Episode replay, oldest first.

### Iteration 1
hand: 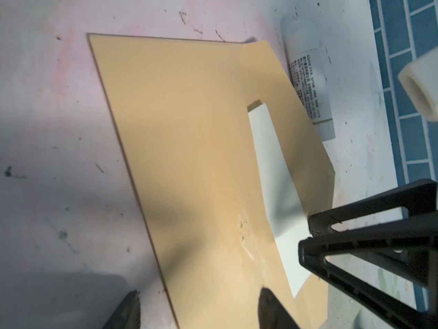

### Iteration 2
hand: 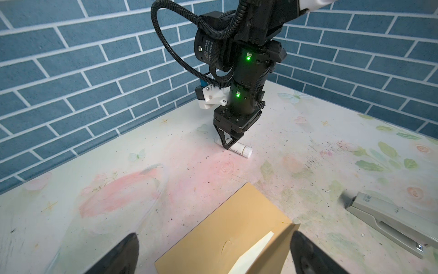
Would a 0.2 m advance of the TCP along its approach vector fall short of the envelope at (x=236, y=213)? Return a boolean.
False
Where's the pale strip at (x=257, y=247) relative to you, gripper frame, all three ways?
Right by 0.076 m, then down by 0.163 m, then forward by 0.099 m.
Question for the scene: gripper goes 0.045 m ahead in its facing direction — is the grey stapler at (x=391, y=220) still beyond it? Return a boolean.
True
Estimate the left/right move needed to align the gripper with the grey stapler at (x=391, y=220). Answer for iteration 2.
Right by 0.282 m.
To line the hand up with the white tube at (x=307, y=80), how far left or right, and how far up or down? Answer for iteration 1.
Right by 0.095 m, then up by 0.061 m.
